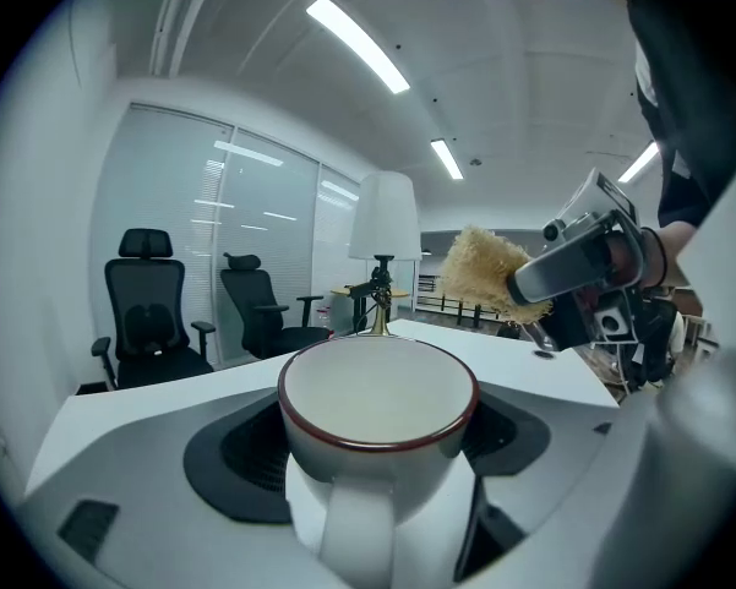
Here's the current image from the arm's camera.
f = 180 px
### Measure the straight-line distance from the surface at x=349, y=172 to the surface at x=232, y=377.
10.1 feet

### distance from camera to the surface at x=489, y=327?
11.5 feet

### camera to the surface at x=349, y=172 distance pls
8.4 feet

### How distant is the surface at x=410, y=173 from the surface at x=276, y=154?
10.6 feet

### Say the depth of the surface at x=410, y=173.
12.5 feet

